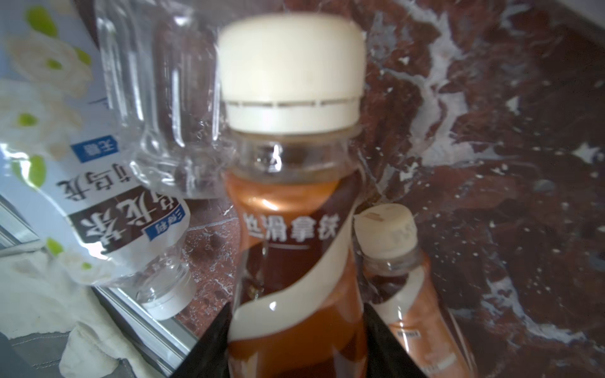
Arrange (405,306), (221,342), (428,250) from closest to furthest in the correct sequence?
1. (221,342)
2. (405,306)
3. (428,250)

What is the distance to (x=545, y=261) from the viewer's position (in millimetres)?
141

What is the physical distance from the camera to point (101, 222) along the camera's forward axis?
9.5cm

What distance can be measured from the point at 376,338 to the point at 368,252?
0.054 metres

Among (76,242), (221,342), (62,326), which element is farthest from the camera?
(62,326)

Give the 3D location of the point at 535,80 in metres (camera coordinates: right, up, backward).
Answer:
(0.121, 0.052, -0.107)

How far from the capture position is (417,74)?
0.366 feet

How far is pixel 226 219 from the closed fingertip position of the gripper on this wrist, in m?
0.084

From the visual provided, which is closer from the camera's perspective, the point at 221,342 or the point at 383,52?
the point at 221,342

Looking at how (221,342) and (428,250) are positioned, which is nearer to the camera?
(221,342)

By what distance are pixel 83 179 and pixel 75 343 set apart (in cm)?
20.5

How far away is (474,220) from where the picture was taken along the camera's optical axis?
0.448 feet

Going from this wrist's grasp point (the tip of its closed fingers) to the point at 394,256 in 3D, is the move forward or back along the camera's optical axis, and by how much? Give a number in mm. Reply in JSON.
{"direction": "forward", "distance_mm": 19}

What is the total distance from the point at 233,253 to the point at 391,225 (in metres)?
0.116

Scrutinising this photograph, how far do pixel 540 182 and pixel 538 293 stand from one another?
0.270 ft

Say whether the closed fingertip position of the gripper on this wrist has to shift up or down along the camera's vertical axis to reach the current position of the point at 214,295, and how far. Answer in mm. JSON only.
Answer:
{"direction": "down", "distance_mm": 34}

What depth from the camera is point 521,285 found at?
0.149 metres

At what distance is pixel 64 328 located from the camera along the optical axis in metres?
0.203

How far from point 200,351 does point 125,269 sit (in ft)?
0.215

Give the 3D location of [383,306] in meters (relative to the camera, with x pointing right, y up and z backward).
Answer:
(0.051, -0.063, -0.123)

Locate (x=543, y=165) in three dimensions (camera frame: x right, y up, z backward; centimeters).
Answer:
(14.1, 1.4, -12.0)

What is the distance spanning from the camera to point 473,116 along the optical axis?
0.379 ft

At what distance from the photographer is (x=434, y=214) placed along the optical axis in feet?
0.453

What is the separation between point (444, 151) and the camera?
4.86 inches

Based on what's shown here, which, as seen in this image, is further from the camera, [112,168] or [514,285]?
[514,285]

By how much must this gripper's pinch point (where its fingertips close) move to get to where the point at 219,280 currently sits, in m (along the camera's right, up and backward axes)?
(-0.062, -0.020, -0.084)
